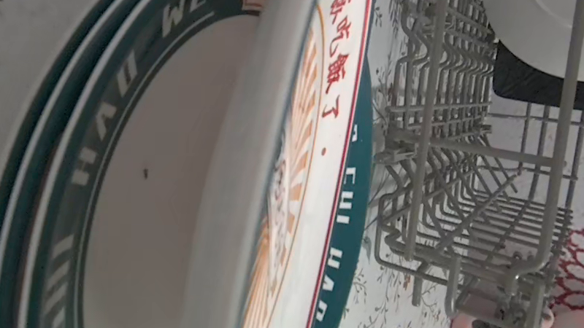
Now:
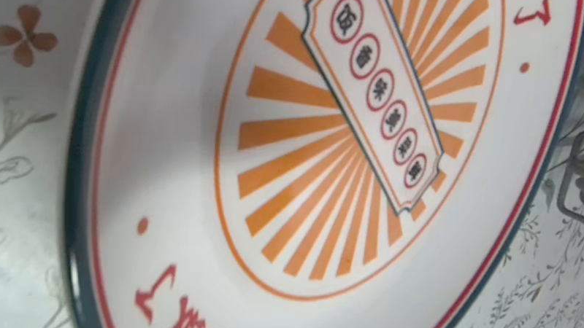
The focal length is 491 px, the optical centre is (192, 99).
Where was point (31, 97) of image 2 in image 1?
out of view
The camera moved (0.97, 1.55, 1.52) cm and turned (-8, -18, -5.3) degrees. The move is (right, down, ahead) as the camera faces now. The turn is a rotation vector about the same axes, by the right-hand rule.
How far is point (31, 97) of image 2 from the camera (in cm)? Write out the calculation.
Match in image 1: out of view, so can't triangulate
Depth ≈ 10.4 cm
